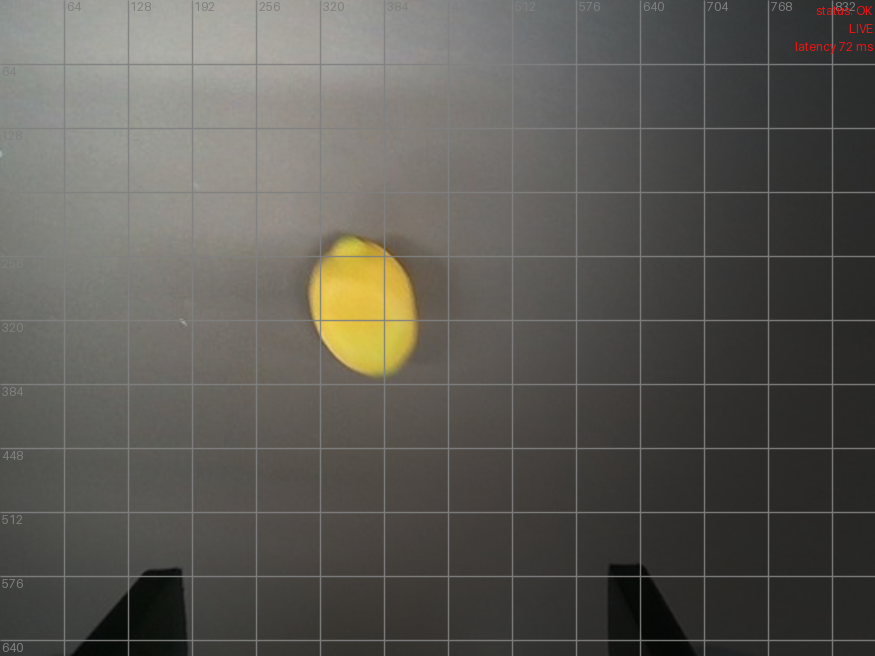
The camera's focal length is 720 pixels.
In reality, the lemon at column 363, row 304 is 0.085 m wide.
